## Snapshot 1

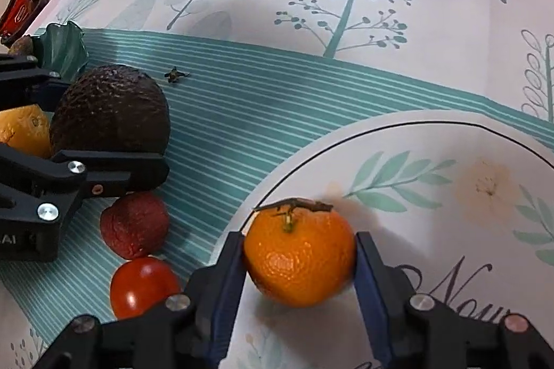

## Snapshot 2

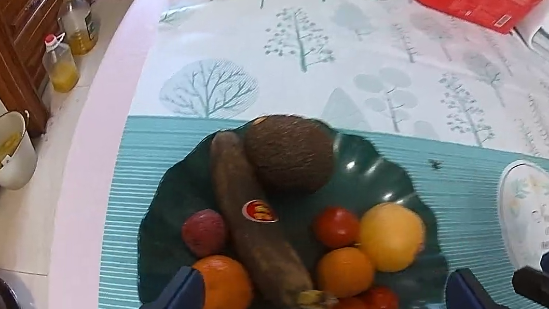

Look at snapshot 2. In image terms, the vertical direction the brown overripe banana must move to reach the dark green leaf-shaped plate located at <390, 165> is up.
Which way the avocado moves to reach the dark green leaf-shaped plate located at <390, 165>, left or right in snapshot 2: right.
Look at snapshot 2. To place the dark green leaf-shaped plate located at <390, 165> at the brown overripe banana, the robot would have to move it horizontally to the left in the image.
